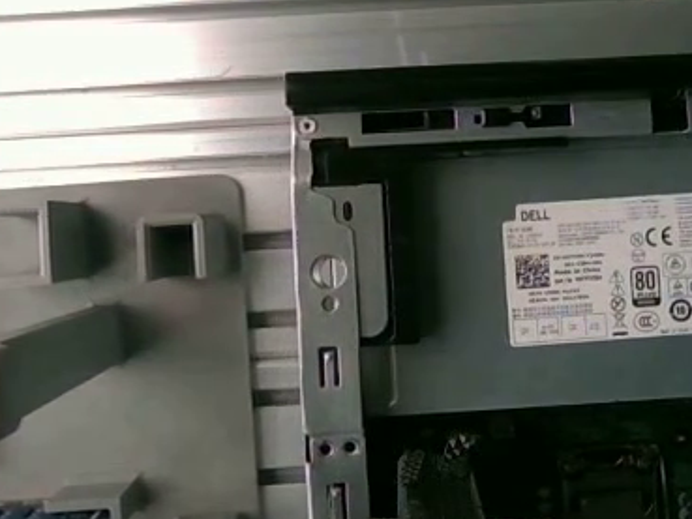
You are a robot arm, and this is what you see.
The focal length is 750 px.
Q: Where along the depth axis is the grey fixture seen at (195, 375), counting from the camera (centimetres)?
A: Estimated at 38.2 centimetres.
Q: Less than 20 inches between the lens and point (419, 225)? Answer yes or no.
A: Yes
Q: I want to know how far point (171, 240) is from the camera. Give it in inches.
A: Depth: 14.0 inches.
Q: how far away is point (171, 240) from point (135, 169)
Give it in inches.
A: 2.0 inches or so.
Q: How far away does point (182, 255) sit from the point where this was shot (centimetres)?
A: That's 36.7 centimetres.
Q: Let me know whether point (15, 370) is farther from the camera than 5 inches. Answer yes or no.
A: Yes
